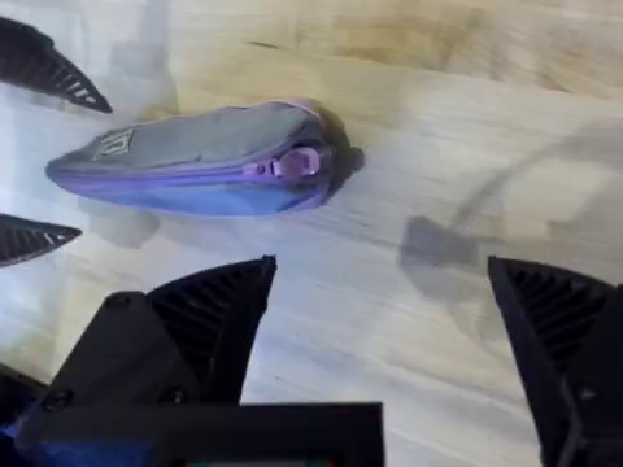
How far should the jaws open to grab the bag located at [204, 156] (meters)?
It measures about 0.073 meters.
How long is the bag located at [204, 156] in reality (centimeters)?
I'd say 21.9 centimeters.
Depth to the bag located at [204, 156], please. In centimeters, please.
30.4 centimeters or so.
